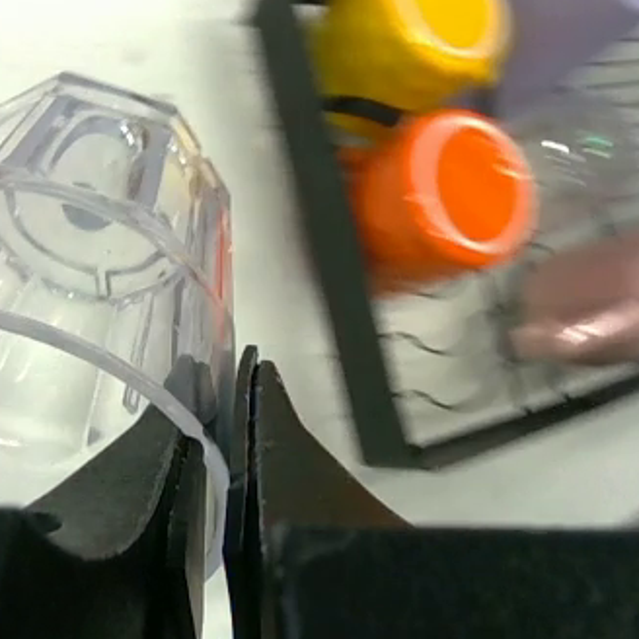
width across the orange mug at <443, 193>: 9 cm
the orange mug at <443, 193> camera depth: 37 cm
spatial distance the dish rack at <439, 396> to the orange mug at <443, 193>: 16 cm
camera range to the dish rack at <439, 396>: 47 cm
